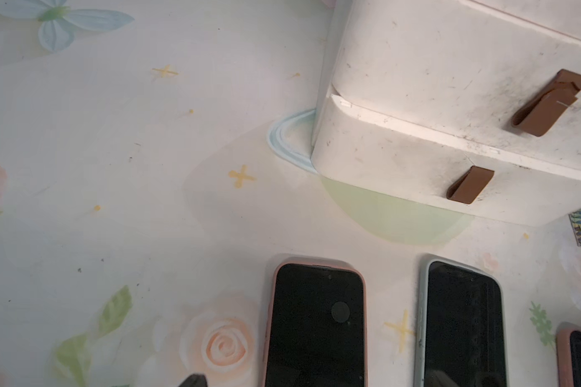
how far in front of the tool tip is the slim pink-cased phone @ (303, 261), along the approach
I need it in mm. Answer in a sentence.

The approach-axis offset between the TCP and the slim pink-cased phone @ (303, 261) is 128 millimetres.

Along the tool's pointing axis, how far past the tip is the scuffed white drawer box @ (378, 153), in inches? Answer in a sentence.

For the fingertips to be even with the scuffed white drawer box @ (378, 153), the arm must advance 6.6 inches.

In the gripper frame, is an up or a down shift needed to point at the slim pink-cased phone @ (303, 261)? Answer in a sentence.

To aim directly at the slim pink-cased phone @ (303, 261), the end effector must shift, in its own frame, down.

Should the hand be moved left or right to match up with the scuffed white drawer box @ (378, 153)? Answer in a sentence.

Aligning the TCP with the scuffed white drawer box @ (378, 153) requires a shift to the right.

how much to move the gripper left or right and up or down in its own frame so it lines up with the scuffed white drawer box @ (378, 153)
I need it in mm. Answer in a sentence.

The alignment correction needed for the scuffed white drawer box @ (378, 153) in the end effector's frame is 52 millimetres to the right and 28 millimetres up.

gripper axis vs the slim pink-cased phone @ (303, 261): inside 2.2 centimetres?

No.

